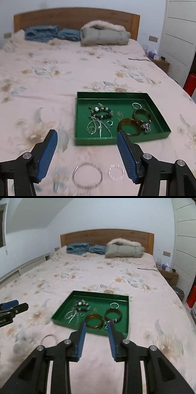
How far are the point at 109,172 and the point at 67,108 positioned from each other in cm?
25.7

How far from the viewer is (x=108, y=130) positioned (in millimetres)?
360

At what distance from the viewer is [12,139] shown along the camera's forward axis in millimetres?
274

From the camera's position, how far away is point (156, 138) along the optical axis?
0.339 meters

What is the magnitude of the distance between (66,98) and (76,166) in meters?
0.271

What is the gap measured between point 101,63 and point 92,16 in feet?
3.392

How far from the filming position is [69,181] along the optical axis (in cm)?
22.3

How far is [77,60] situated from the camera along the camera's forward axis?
0.833m

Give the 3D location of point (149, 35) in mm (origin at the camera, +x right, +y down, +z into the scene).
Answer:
(826, -988, 1635)

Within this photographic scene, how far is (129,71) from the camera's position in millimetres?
766

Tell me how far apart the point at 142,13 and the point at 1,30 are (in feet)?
7.380

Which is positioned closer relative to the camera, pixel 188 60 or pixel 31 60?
pixel 31 60

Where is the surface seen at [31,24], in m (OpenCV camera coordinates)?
(-0.924, -1.067, 1.342)

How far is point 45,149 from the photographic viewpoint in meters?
0.079

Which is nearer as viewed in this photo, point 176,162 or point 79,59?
point 176,162

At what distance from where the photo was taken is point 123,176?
247 mm

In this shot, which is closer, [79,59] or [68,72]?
[68,72]

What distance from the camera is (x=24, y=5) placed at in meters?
1.152

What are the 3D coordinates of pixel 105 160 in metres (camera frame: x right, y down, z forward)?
(0.022, 0.158, 0.279)

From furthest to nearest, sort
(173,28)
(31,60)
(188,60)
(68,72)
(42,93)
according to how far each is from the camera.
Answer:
(173,28) → (188,60) → (31,60) → (68,72) → (42,93)

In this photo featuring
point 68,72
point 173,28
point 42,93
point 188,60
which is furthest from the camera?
point 173,28

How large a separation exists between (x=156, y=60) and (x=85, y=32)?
1019 millimetres

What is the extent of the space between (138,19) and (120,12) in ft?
0.956
